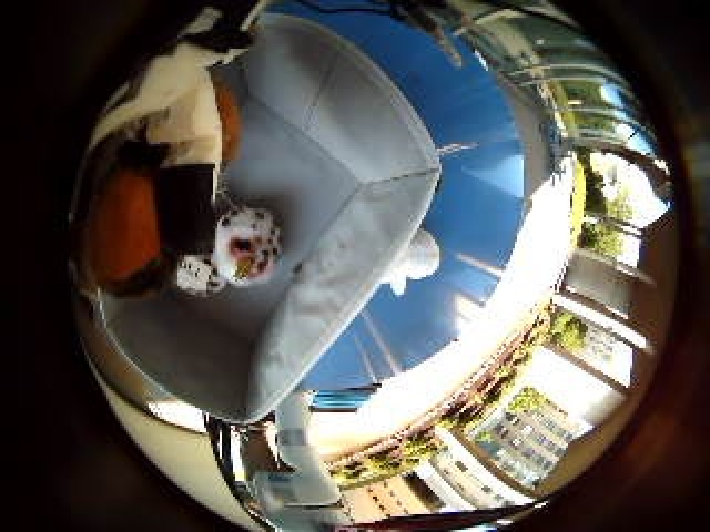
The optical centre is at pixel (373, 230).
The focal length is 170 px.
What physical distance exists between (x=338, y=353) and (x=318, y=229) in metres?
0.262

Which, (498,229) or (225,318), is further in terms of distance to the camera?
(498,229)

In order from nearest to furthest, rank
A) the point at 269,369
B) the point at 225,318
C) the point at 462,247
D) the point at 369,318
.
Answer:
the point at 269,369 < the point at 225,318 < the point at 369,318 < the point at 462,247

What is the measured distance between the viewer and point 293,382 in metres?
0.104

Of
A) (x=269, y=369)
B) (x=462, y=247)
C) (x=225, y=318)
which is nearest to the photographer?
(x=269, y=369)

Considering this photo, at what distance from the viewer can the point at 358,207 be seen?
7.47 inches

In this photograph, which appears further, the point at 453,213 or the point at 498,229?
the point at 498,229

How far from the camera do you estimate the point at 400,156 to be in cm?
12.4

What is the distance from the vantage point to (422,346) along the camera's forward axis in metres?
0.422

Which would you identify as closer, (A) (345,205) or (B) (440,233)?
(A) (345,205)

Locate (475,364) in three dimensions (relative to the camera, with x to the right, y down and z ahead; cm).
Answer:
(251.6, 287.8, 302.0)

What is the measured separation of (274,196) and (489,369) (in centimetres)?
619.3

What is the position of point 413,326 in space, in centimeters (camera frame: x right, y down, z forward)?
(10.3, 20.0, 37.7)

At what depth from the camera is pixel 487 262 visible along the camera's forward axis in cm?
44.7

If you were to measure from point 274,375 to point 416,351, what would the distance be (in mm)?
406

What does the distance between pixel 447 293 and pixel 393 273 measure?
0.840ft

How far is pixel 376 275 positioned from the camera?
110 millimetres

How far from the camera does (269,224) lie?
0.555ft

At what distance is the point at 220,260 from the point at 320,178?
15.8 cm

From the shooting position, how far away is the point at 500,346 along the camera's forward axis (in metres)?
3.557

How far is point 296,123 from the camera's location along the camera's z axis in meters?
0.166

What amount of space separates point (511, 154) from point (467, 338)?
2.955m

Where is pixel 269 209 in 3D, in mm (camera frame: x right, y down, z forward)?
(-134, -47, 196)
